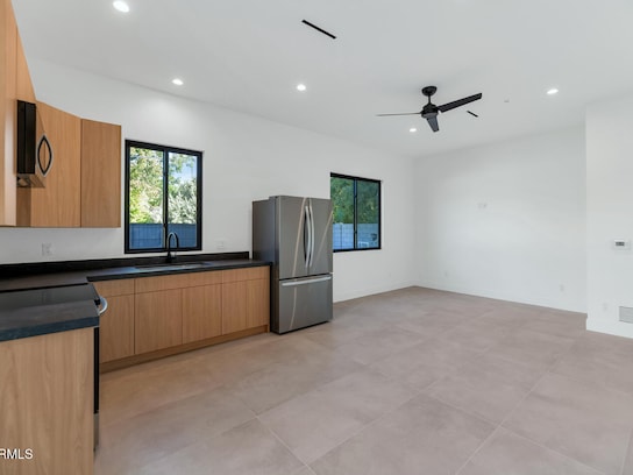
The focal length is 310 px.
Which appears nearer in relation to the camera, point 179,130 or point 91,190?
point 91,190

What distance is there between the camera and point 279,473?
1.70 m

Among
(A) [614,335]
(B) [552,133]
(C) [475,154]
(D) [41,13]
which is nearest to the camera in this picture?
(D) [41,13]

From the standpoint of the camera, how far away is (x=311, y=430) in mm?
2063

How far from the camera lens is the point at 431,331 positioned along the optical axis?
400 cm

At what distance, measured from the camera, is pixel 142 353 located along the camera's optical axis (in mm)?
3092

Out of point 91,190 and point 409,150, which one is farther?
point 409,150

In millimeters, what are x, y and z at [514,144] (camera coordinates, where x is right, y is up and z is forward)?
(3620, 1685, 5488)

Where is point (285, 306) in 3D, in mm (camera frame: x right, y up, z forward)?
(-388, -888, 3966)

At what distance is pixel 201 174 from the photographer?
4050 mm

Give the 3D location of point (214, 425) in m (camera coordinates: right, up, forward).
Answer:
(-0.69, -1.29, 2.13)

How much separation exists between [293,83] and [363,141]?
2594 mm

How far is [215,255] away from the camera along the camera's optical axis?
411 cm

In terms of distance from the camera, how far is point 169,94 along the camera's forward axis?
3805mm

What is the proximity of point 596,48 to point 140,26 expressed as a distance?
13.1 ft

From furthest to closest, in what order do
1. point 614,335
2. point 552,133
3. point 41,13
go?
point 552,133 > point 614,335 > point 41,13

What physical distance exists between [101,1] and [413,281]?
6.82 meters

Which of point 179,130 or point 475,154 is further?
point 475,154

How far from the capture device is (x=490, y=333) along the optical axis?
3.87 meters

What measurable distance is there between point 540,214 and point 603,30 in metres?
3.36

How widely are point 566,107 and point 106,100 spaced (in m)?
5.69

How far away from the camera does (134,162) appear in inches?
144

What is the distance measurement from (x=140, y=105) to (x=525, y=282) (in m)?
6.47
